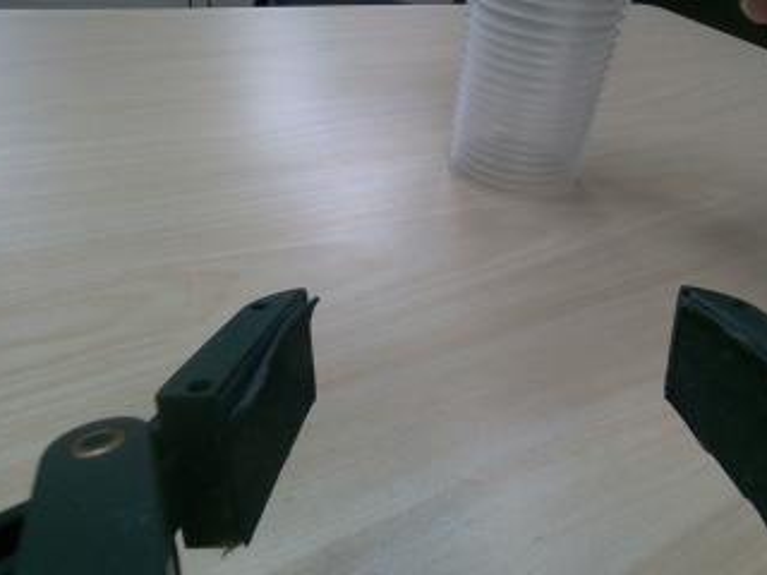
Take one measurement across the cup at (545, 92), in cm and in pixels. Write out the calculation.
Physical size ≈ 6.5 cm
Edges: (458, 81), (598, 100)
Apparent size = sqrt((598 - 458)^2 + (100 - 81)^2) = 141 px
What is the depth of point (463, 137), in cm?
25.5
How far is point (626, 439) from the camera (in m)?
0.16
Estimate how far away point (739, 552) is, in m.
0.14
